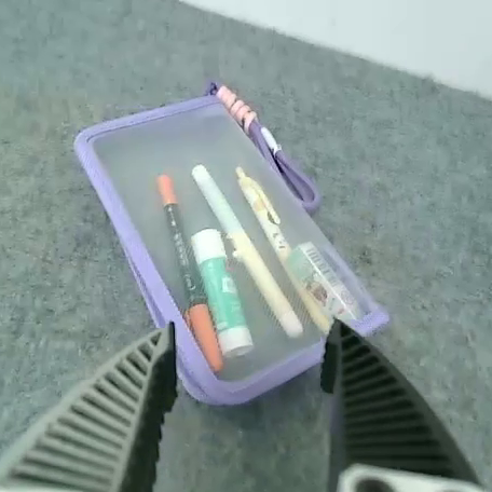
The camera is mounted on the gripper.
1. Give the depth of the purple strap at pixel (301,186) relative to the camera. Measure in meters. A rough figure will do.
Roughly 0.38 m from the viewpoint.
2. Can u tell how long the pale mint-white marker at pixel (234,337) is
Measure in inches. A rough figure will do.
Looks like 3 in.
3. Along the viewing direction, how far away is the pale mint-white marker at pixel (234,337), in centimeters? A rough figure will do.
I'd estimate 30 cm.
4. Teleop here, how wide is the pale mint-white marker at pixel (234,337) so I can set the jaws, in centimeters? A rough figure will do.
Probably around 2 cm.
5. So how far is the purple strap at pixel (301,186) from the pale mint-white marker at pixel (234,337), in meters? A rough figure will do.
Best guess: 0.15 m.
